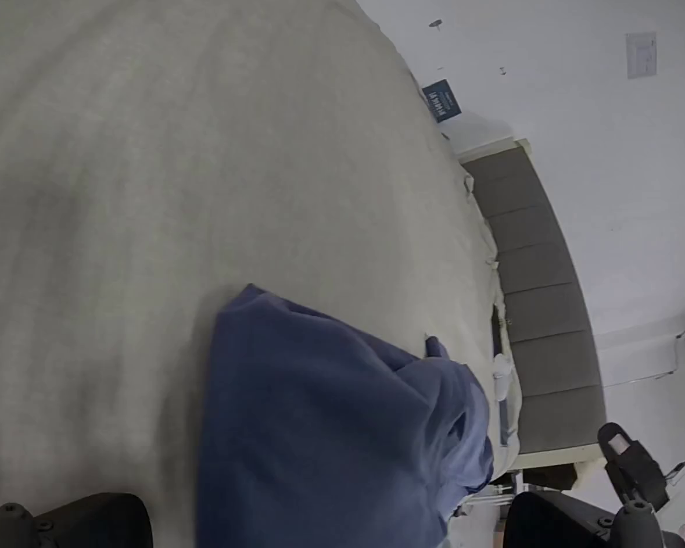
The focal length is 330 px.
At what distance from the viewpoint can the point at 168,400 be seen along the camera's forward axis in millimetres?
89

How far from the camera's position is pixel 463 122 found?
1228mm

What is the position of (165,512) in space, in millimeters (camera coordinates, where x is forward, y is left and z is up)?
(72, 55, -71)

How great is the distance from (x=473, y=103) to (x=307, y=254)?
128.7cm

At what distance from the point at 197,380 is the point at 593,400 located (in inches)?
38.93

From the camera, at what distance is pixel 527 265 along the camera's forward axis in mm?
967

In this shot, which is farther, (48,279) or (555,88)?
(555,88)

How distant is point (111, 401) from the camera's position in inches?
2.86

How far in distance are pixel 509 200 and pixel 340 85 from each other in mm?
1010

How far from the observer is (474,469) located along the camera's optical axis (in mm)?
307

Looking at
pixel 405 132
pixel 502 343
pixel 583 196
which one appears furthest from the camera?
pixel 583 196

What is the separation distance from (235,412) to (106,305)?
5.5cm

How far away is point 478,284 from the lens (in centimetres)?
74.3

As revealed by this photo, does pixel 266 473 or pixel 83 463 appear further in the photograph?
pixel 266 473

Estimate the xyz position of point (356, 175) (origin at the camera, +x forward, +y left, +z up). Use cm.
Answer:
(26.8, -1.2, 8.2)

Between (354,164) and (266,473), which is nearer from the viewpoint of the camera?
(266,473)

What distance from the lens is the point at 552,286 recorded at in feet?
2.93

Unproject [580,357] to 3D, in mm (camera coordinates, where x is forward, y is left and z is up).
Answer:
(759, -679, -204)

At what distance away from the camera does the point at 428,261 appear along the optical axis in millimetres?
409

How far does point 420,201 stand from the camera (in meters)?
0.45

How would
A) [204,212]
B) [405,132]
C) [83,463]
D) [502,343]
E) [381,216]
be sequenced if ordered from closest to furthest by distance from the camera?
[83,463]
[204,212]
[381,216]
[405,132]
[502,343]

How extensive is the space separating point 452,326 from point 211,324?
0.39 m

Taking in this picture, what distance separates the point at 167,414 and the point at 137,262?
0.05m
